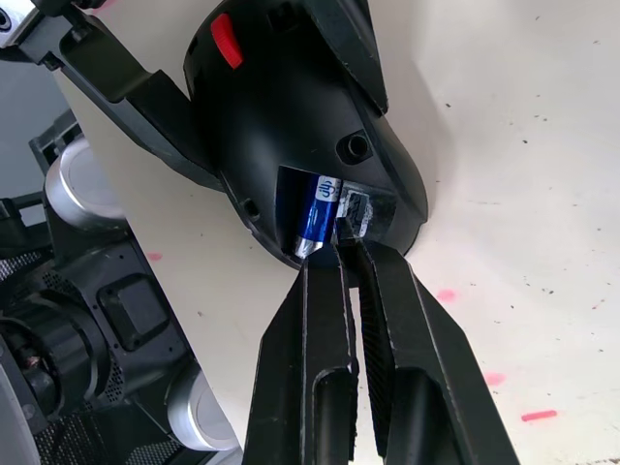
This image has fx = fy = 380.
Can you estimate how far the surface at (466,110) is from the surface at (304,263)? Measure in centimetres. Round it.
7 cm
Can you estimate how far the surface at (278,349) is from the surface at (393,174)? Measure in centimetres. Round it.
7 cm
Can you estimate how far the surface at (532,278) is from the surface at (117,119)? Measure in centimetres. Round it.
15 cm
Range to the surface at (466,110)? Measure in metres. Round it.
0.12 m
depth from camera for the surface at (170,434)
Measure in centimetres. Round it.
36 cm
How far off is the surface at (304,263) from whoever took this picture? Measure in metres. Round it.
0.08 m
